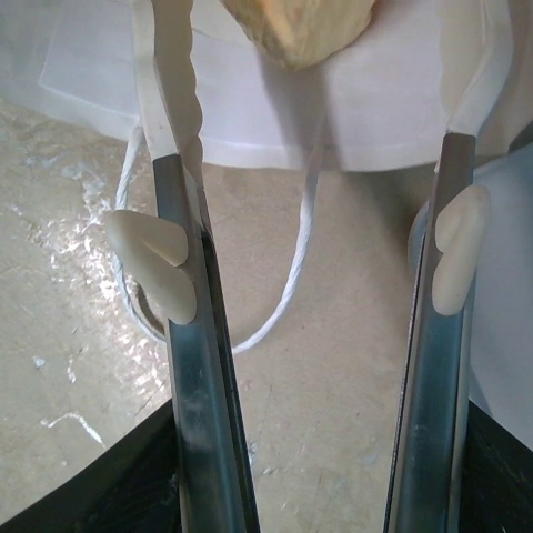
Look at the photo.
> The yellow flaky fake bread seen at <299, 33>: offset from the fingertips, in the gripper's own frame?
left by 0.7cm / up by 7.4cm / forward by 9.9cm
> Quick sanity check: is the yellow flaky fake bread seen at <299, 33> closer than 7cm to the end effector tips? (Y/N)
N
